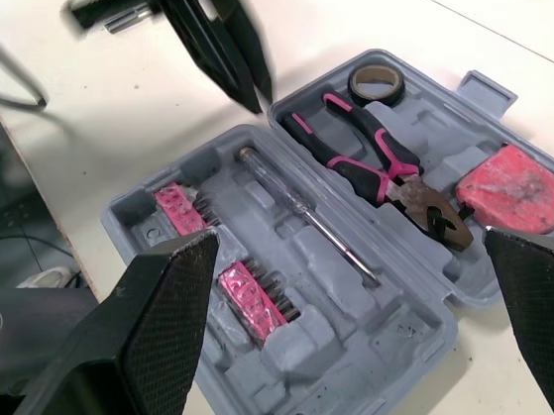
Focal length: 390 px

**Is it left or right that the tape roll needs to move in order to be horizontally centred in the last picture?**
Left.

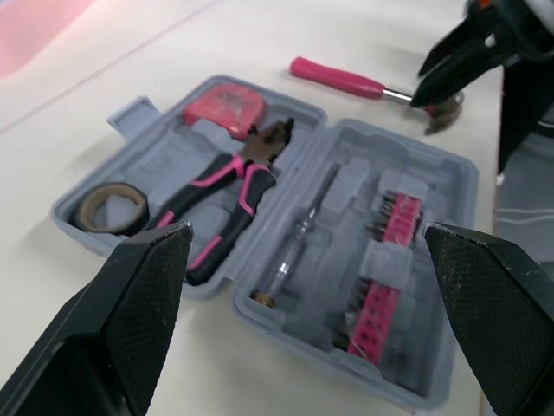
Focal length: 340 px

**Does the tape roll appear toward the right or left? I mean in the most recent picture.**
Left.

